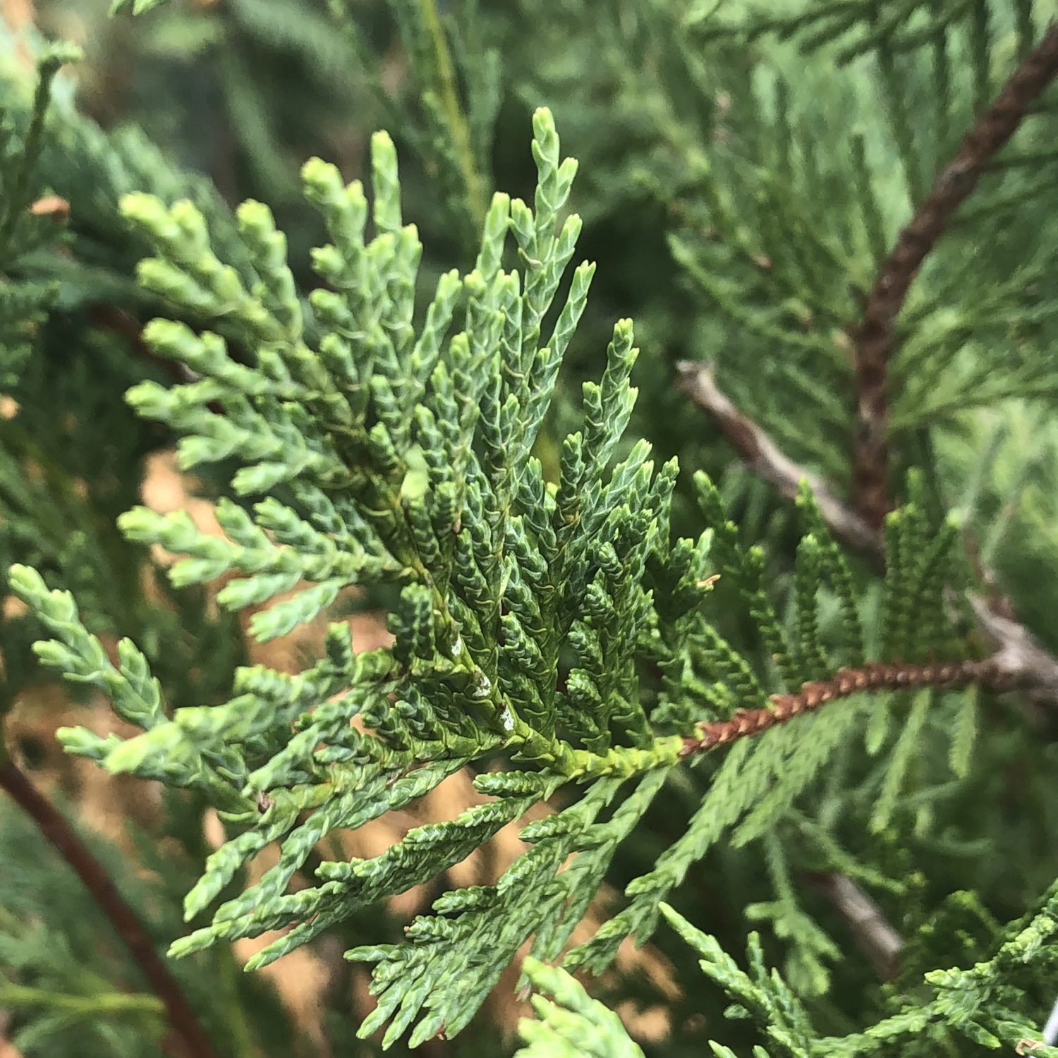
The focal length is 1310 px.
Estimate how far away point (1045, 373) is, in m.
0.16
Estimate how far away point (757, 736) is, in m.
0.14
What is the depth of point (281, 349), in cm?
9.9
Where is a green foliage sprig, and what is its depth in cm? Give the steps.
Pixel: (474, 599)
Edge pixels: (188, 205), (817, 986)
Size in pixels = sqrt((817 - 188)^2 + (986 - 205)^2) = 1003 px
True size: about 8.5 cm
Depth = focal length * true size / size in pixels = 1310 * 8.5 / 1003 = 11.1 cm
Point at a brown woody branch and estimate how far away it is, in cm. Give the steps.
Pixel: (846, 690)
Edge pixels: (683, 740), (992, 661)
Size in pixels = sqrt((992 - 683)^2 + (740 - 661)^2) = 319 px
True size: about 3.4 cm
Depth = focal length * true size / size in pixels = 1310 * 3.4 / 319 = 14.0 cm
